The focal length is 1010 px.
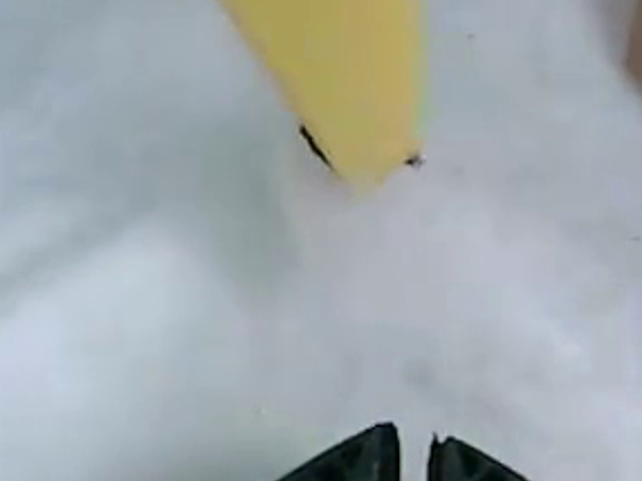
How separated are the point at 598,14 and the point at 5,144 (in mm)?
105

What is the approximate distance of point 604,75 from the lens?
0.580 ft

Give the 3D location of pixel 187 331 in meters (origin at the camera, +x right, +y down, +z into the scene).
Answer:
(-0.021, 0.015, 0.165)

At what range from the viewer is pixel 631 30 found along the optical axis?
0.165m

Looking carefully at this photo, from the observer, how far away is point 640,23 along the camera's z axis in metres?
0.161

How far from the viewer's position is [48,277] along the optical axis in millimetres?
171

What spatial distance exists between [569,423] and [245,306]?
5.5 centimetres

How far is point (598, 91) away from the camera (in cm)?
17.6

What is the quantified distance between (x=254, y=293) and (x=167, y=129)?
34mm

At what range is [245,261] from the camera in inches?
6.64

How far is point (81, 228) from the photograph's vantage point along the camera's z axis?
17.5 cm

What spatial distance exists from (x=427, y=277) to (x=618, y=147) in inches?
1.60

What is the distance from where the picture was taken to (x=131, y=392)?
161 mm

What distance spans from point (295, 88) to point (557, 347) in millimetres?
61

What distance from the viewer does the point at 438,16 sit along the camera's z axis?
185mm

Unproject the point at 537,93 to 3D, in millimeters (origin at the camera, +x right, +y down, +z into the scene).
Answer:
(38, -26, 177)

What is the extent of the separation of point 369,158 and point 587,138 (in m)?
0.046

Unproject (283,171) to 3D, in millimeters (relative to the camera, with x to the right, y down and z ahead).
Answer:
(-6, -11, 175)
